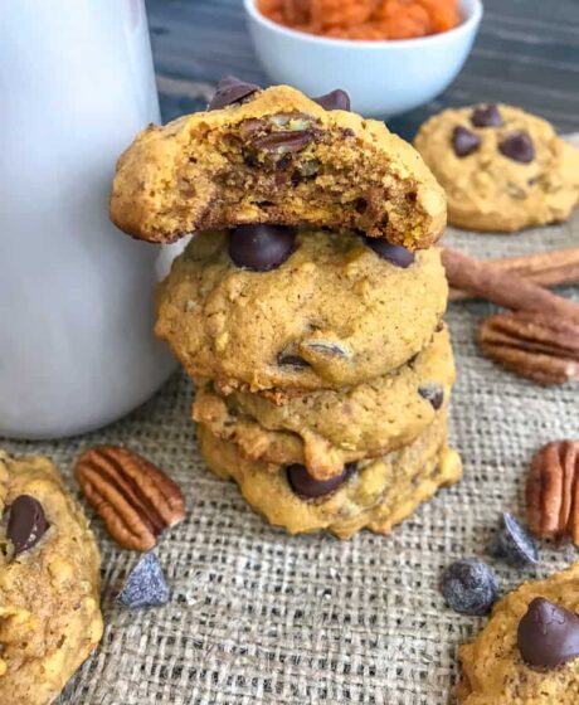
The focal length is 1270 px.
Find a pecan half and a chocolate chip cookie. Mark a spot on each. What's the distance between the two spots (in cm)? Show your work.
Pecan half: pixel (129, 495), depth: about 29.2 cm
Chocolate chip cookie: pixel (275, 173), depth: about 24.4 cm
Offset across the image: about 7.6 cm
Depth offset = 29.2 - 24.4 = 4.8 cm
Distance = sqrt(offset across the image^2 + depth offset^2) = sqrt(7.6^2 + 4.8^2) = 9.0 cm
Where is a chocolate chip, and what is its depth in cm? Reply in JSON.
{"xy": [261, 246], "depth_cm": 25.9}
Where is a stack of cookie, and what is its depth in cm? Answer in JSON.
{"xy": [303, 302], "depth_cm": 25.9}
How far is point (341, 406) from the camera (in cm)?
26.7
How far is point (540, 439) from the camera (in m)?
0.31
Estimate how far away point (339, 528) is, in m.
0.28
